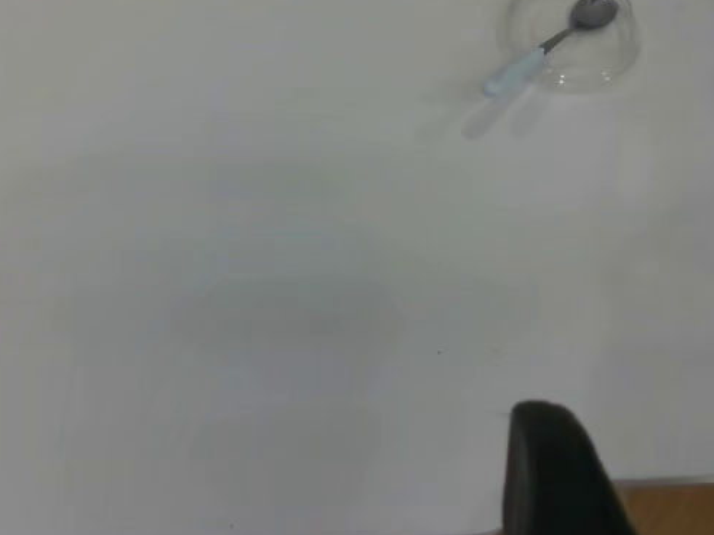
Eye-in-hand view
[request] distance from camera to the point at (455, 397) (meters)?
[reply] Depth: 0.478 meters.
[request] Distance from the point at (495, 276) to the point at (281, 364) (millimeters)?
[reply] approx 131 millimeters
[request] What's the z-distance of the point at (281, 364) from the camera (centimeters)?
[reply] It's 48.3 centimeters away.
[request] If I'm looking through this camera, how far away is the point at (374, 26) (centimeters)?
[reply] 57.9 centimeters.
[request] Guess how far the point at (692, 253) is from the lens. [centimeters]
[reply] That's 51.7 centimeters.
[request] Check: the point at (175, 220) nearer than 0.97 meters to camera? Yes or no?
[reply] Yes
